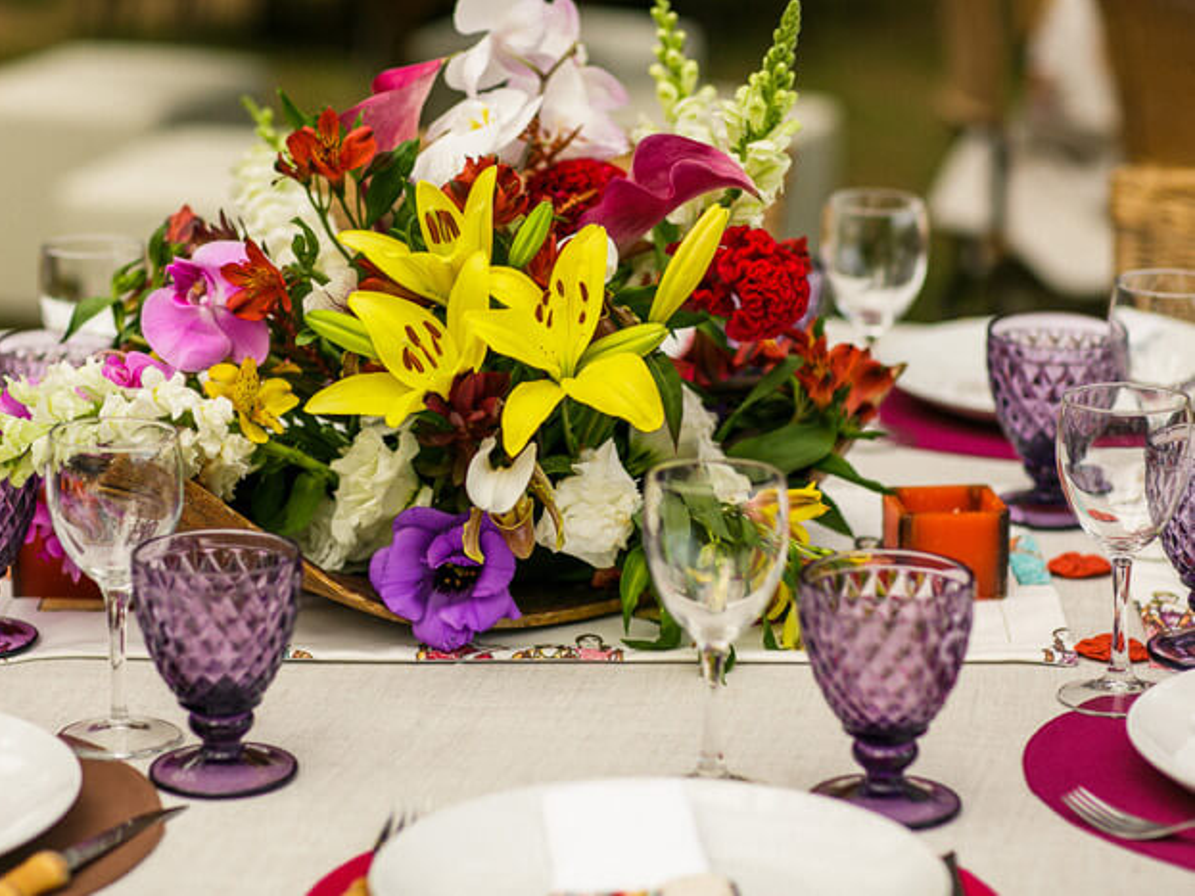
Tell me which of the clear wine glass near (102,540) and the white dinner plate near (944,365) sits nearer to the lens. Reply in plain English. -> Closer: the clear wine glass
How far is the wooden tray from me, looking through this camera? Reply in plain English. -> That's 1.69 meters.
What is the true 3D distance from the square candle holder near (954,528) to the glass foot near (223,772)? Reply in plain English. -> The distance is about 0.48 meters.
what depth is the square candle holder near (954,528) at
Reply in plain English. -> Maybe 1.74 meters.
Which is farther from the spot the photo was taken from, the purple glass goblet near (887,666) or point (691,104)? Reply in plain English. -> Point (691,104) is farther.
What depth does the camera see point (578,731) at? Reply in plain English. -> Its depth is about 1.59 meters.
Tell me how far into the scene the glass foot near (223,772) sits, measured from the camera. Reply in plain English. -> Close to 1.52 meters.
How far off is point (683,591) from whoever took this picture? Reply in plain English. -> Roughly 1.47 meters from the viewpoint.
